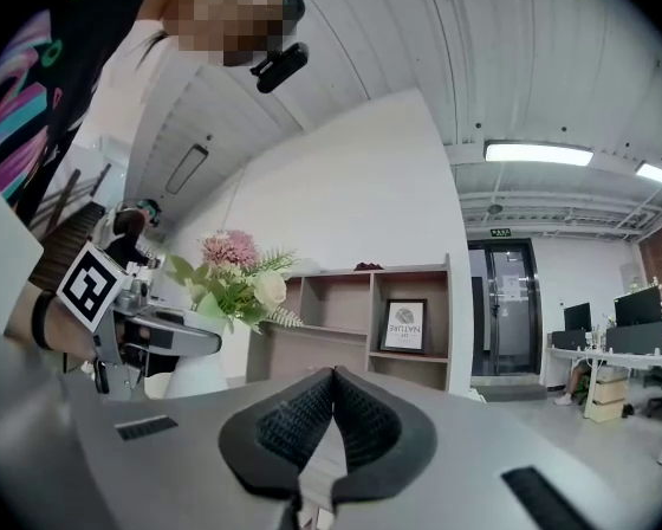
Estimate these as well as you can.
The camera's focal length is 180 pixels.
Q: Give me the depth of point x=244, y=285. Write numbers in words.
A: Nineteen centimetres
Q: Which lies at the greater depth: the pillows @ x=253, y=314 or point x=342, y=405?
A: Not found
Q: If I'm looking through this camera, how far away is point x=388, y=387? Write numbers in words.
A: Eight centimetres
